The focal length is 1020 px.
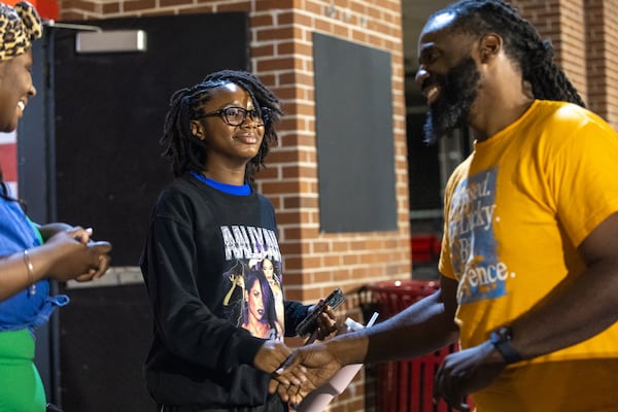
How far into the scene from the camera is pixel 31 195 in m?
5.61

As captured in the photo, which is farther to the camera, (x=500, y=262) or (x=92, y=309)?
(x=92, y=309)

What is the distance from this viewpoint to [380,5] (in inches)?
256

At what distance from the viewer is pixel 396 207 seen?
21.3ft

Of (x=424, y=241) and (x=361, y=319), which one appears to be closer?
(x=361, y=319)

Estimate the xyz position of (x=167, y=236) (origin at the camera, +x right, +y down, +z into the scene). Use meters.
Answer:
(-0.45, 0.10, 3.25)

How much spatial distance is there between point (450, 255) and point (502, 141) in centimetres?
34

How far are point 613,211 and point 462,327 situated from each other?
480mm

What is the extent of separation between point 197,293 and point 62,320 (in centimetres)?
257

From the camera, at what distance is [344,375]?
3416mm

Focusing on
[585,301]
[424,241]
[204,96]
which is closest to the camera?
[585,301]

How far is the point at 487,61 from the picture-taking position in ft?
8.32

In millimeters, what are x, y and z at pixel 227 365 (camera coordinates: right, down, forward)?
(-249, 484, 3092)

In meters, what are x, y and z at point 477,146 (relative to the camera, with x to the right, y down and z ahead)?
(0.43, -0.15, 2.61)

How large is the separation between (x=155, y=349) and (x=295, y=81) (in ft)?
8.44

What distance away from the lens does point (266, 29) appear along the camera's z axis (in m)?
5.67

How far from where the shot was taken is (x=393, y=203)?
6.46m

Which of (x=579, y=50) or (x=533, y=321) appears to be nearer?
(x=533, y=321)

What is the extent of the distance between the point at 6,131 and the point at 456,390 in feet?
4.52

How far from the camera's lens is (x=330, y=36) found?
5.88m

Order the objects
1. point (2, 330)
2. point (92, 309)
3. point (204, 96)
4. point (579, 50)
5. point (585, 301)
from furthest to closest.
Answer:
point (579, 50) > point (92, 309) > point (204, 96) > point (2, 330) > point (585, 301)

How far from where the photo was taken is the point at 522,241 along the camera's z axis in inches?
93.1

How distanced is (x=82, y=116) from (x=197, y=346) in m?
2.86
